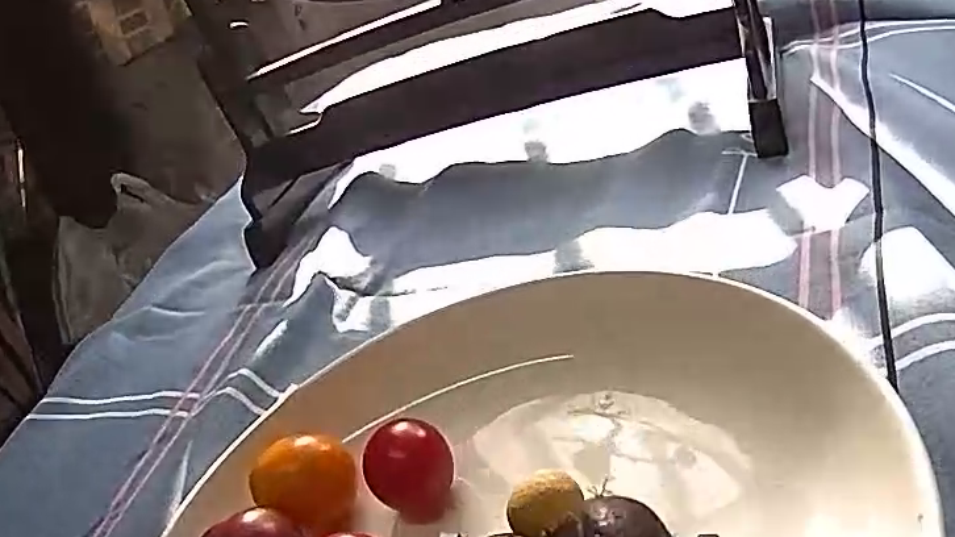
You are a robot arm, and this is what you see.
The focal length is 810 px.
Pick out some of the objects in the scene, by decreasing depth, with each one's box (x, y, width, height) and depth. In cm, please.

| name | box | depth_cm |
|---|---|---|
| white plastic bag | [55, 172, 148, 172] | 114.8 |
| orange cherry tomato | [249, 434, 109, 100] | 26.3 |
| red cherry tomato | [362, 419, 92, 104] | 26.0 |

